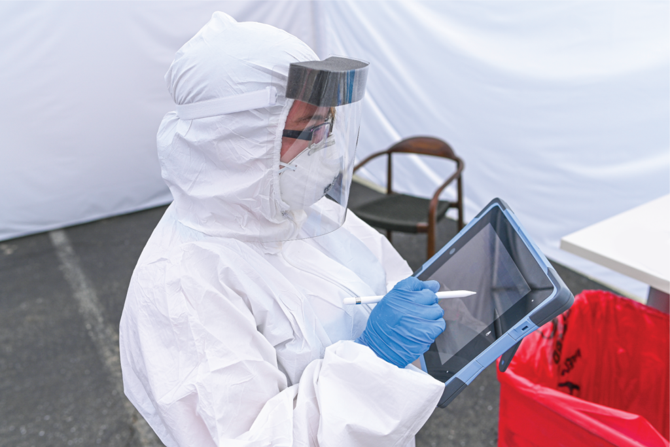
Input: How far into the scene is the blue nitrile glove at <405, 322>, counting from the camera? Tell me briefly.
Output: Looks like 85.3 centimeters.
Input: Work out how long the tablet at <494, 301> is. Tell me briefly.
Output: 28.7 centimeters end to end.
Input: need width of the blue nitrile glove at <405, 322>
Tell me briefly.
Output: roughly 9.5 centimeters
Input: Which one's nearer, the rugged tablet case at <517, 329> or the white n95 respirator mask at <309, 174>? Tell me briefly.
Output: The rugged tablet case is in front.
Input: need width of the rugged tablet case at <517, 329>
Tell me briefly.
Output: Best guess: 17.3 centimeters.
